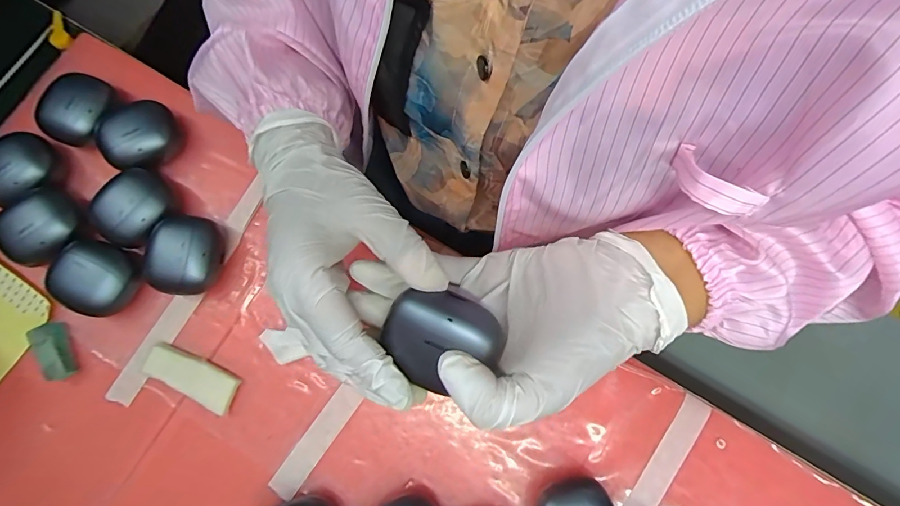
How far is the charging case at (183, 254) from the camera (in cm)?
29.7
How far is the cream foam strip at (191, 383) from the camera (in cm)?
29.1
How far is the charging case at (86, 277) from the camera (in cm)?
29.6
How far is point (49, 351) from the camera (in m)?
0.280
